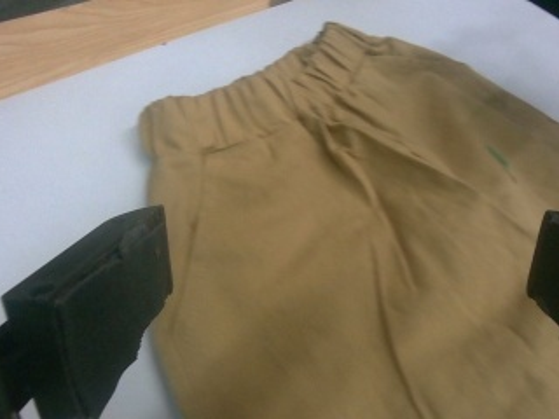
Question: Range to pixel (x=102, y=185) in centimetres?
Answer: Roughly 20.5cm.

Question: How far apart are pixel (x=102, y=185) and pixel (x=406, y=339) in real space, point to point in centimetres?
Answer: Around 17.3cm.

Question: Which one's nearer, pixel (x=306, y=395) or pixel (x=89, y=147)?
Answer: Going with pixel (x=306, y=395).

